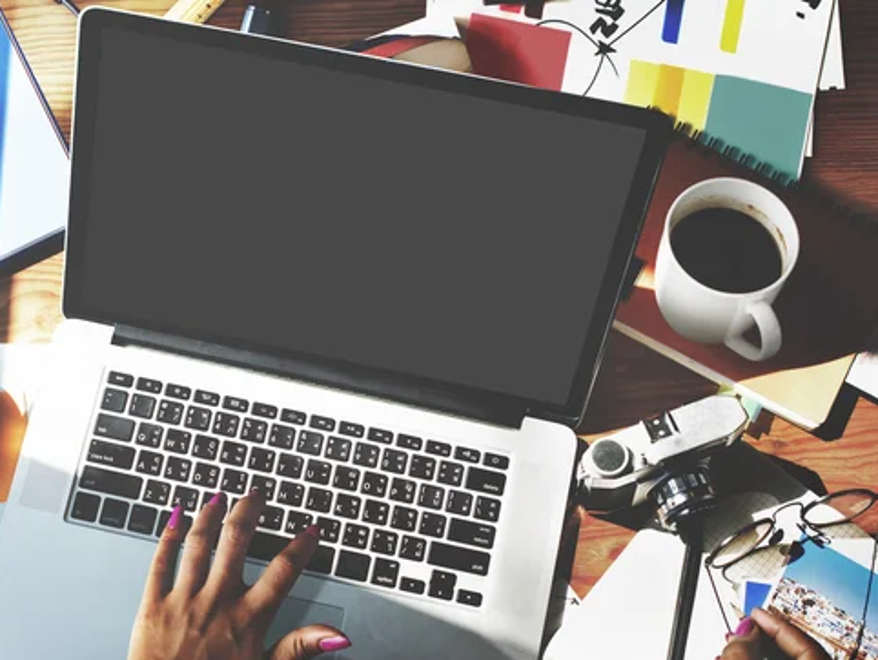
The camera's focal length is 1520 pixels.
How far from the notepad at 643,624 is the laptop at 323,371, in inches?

Approx. 10.1 in

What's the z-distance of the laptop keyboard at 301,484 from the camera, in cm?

Approx. 95.1 cm

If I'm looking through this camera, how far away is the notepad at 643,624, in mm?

Approx. 955 mm

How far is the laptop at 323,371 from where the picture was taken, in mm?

Approx. 952 mm

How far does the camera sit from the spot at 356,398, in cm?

Approx. 96.4 cm

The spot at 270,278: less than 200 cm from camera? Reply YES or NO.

YES

